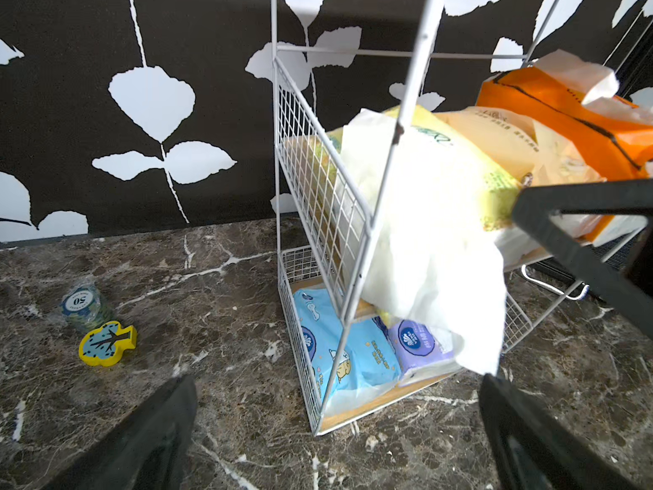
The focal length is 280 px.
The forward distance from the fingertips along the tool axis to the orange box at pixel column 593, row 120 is 15.7cm.
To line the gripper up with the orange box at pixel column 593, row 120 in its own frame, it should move 18.4cm to the right and 6.1cm up.
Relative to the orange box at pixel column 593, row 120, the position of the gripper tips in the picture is lower.
